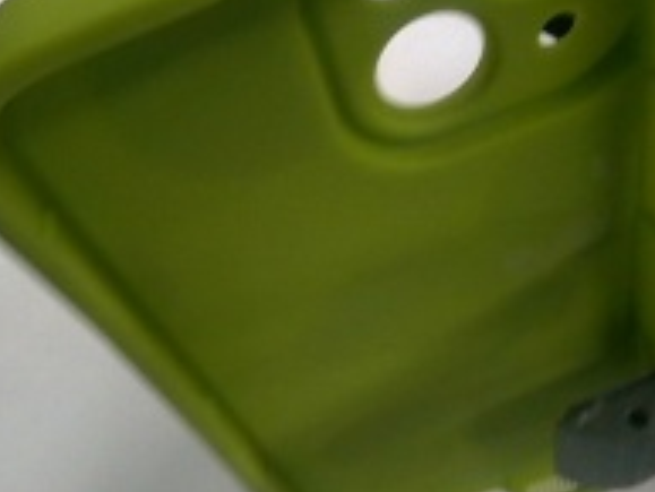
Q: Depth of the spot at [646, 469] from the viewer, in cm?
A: 13.1
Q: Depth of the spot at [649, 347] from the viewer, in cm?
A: 13.2
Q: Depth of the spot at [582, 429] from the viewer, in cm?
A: 12.8
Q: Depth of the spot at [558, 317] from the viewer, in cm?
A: 12.8
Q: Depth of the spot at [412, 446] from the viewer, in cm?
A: 14.4
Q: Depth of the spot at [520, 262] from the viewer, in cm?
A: 11.6
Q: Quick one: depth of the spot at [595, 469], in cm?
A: 13.2
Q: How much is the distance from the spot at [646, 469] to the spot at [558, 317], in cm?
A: 2.9
